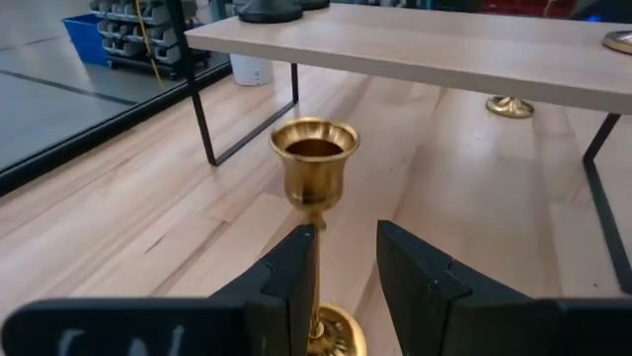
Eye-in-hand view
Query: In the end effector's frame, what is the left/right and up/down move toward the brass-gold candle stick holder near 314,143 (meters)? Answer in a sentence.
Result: Relative to where the gripper currently aims, the brass-gold candle stick holder near 314,143 lies 0.012 meters left and 0.027 meters up.
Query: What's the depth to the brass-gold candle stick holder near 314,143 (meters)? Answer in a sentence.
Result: From the lens, the brass-gold candle stick holder near 314,143 is about 0.123 meters away.
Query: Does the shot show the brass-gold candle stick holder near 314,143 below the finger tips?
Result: No.
